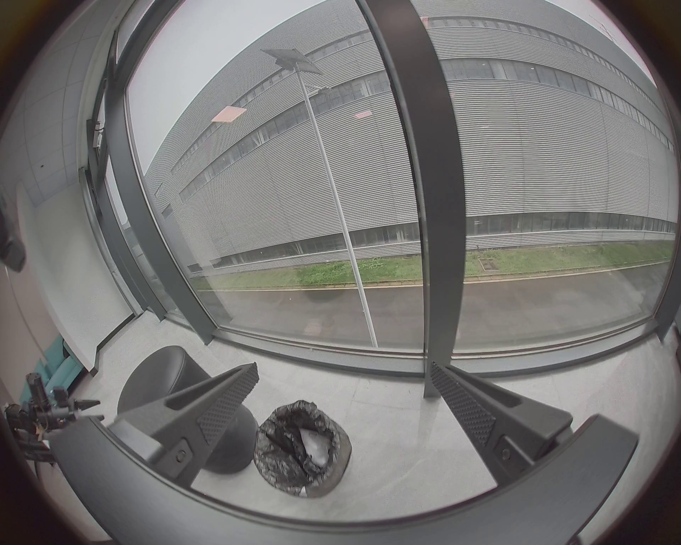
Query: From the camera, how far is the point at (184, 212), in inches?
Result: 28.2 in
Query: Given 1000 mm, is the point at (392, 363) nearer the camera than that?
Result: Yes
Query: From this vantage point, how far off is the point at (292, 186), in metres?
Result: 0.493 m
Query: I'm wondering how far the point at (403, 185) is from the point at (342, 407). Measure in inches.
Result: 30.1 in
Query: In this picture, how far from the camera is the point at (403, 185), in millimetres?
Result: 403 mm
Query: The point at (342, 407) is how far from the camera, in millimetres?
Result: 614 mm
